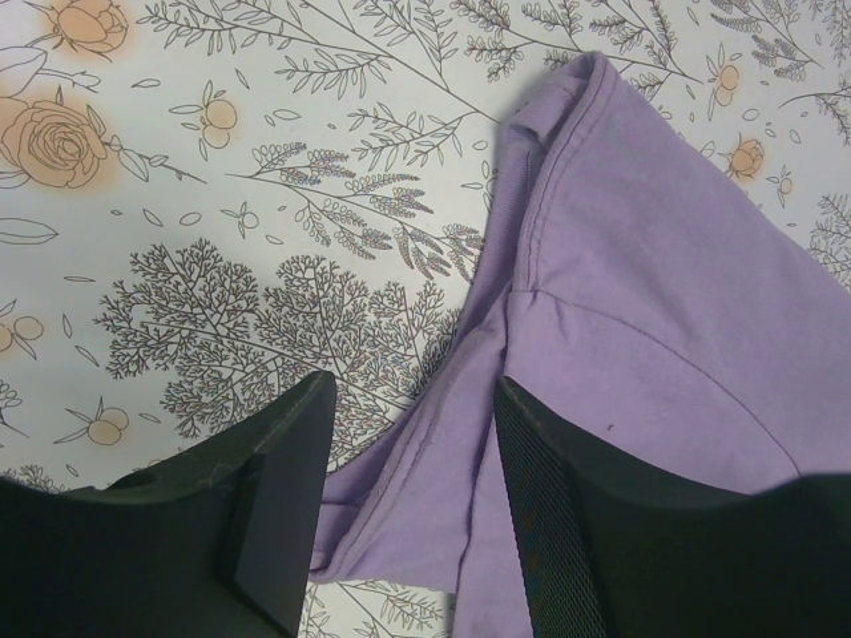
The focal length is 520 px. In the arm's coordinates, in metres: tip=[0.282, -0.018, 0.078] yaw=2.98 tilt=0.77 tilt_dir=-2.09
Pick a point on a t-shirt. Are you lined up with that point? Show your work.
T-shirt: at (636, 293)
Where the gripper would land if lowered vertically: (361, 343)
Gap right in the picture ≈ 0.129 m
Gap up in the picture ≈ 0.016 m
Picture right, in the arm's axes = (cos(yaw), sin(yaw)) = (cos(2.98), sin(2.98)) = (-0.987, 0.161)
Picture up, in the arm's axes = (-sin(yaw), cos(yaw)) = (-0.161, -0.987)
Move = gap right × picture right + gap up × picture up = 0.129 × (-0.987, 0.161) + 0.016 × (-0.161, -0.987) = (-0.130, 0.005) m
Target = tip + move = (0.282, -0.018) + (-0.130, 0.005) = (0.152, -0.013) m
Distance to move = √((-0.130)² + 0.005²) = 0.130 m
Lined up (within 0.02 m)? 0.130 ≥ 0.02, so no
